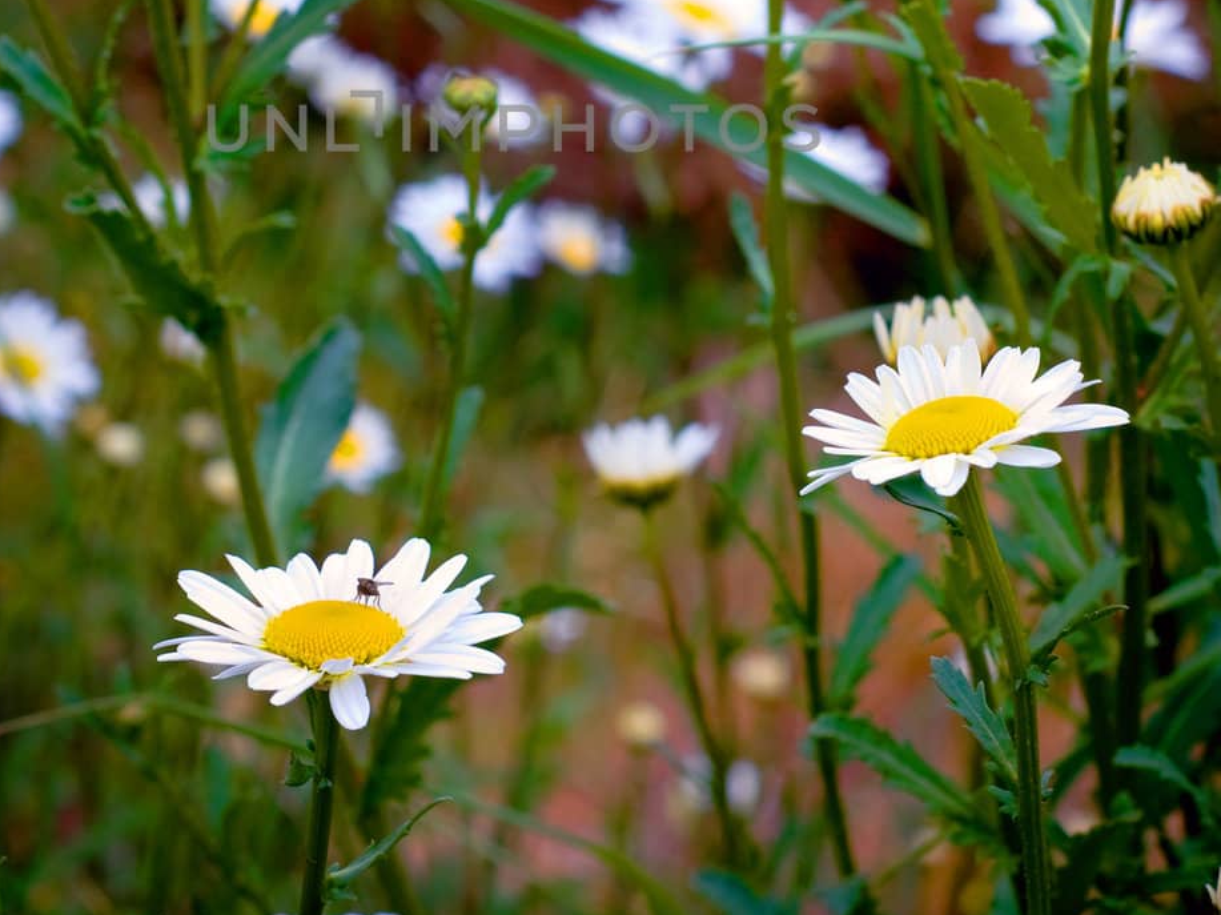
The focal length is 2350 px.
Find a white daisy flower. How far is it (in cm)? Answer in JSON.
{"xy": [341, 625], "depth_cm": 29.9}
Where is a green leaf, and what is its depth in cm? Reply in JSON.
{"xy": [631, 84], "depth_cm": 42.2}
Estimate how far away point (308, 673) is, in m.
0.290
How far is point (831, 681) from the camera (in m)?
0.397
